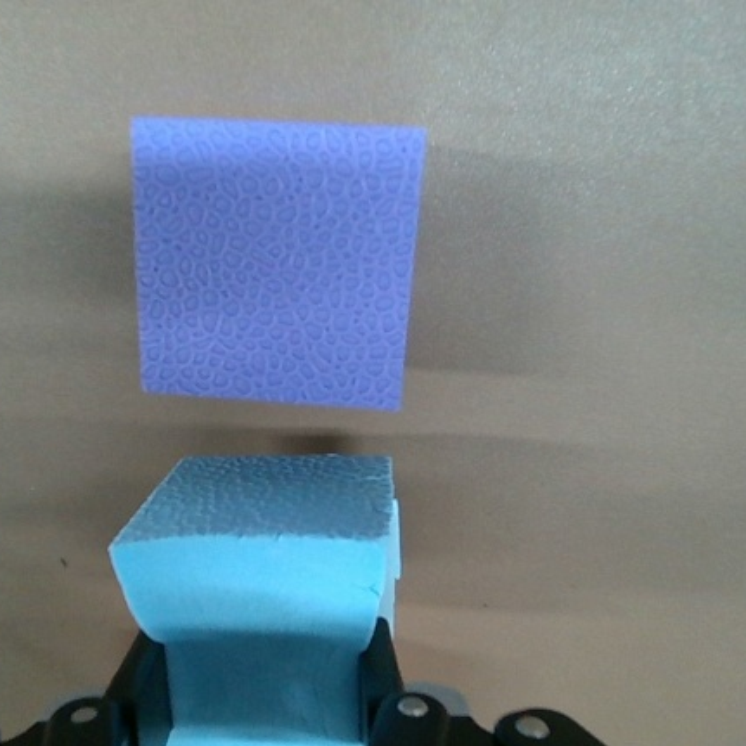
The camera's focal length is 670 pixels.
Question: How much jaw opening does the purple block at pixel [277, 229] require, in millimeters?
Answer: Somewhere near 63 millimeters.

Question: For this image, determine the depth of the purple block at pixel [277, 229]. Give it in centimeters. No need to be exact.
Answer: About 15 centimeters.

